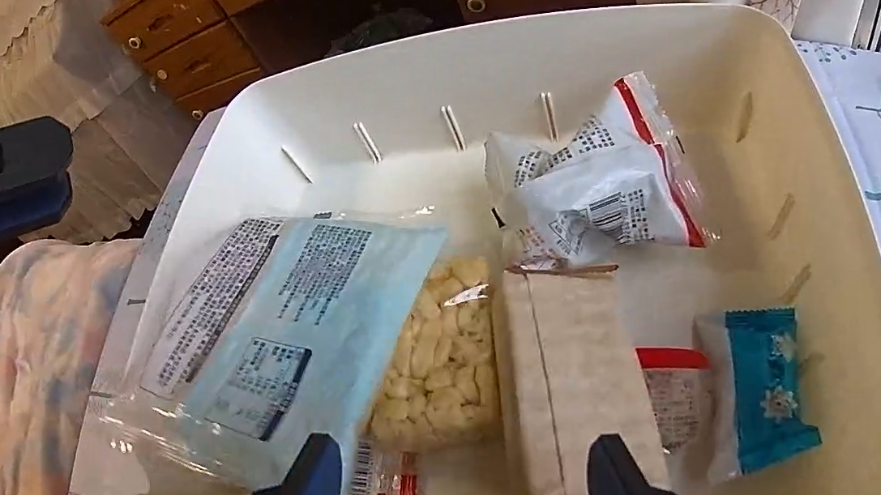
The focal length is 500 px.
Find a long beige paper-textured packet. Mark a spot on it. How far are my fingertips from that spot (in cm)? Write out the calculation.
Where the fingertips would meet: pixel (468, 450), depth ≈ 12.9 cm
Long beige paper-textured packet: pixel (572, 382), depth ≈ 19.5 cm
Forward = object depth − fingertip depth = 19.5 − 12.9 = 6.6 cm
Right of the fingertips ≈ 4.2 cm
Down from the fingertips ≈ -0.9 cm
Straight-line distance = √(forward² + right² + down²) = √(6.6² + 4.2² + (-0.9)²) = 7.9 cm
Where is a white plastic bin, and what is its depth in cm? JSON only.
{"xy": [738, 93], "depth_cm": 22.2}
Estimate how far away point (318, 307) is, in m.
0.211
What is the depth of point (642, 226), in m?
0.209
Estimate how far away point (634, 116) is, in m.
0.209
